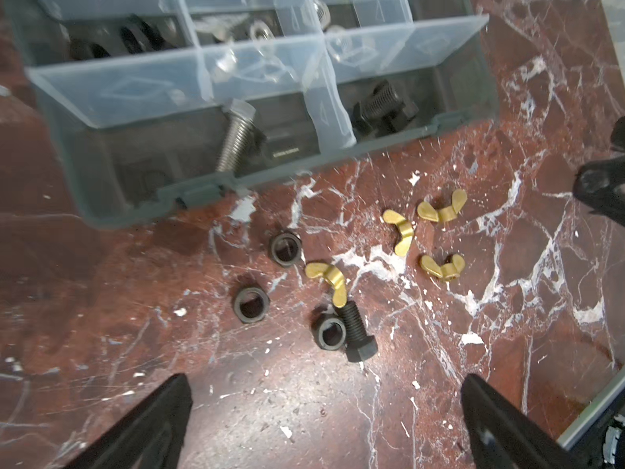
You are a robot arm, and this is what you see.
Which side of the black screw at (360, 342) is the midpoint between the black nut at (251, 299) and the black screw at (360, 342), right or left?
left
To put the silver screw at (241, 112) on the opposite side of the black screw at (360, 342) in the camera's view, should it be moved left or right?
right
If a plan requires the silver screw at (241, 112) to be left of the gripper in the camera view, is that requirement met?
yes
